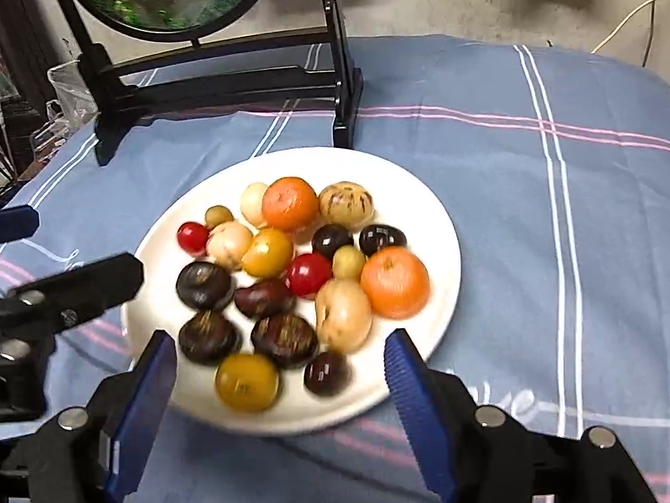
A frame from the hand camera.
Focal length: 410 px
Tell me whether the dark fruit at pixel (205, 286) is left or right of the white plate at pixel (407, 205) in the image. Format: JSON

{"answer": "left"}

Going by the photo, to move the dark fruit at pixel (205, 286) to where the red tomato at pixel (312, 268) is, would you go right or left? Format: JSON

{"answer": "right"}

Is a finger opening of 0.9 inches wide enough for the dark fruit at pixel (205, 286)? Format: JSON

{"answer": false}

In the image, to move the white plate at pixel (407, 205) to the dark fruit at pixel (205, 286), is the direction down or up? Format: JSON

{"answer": "down"}

